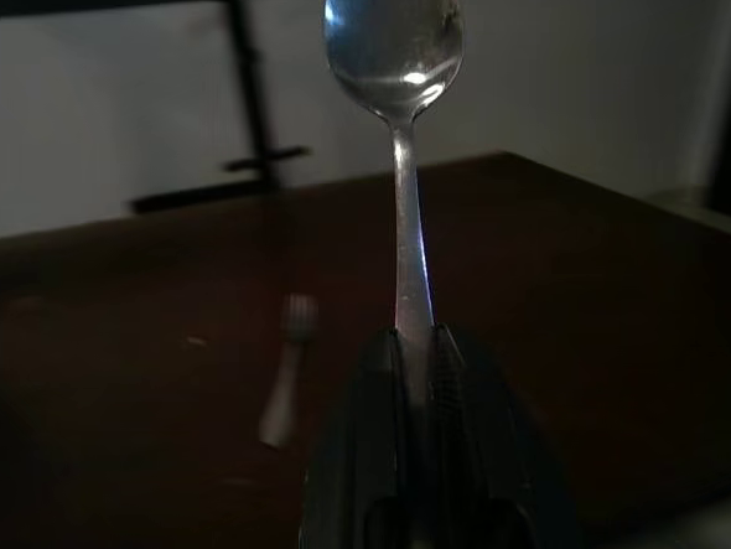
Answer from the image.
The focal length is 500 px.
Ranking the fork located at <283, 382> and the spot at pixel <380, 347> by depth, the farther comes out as the fork located at <283, 382>.
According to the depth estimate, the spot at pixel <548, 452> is 2.9 in from the camera.
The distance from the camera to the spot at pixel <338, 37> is 5.7 in.
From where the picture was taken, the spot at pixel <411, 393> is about 3.6 in away.
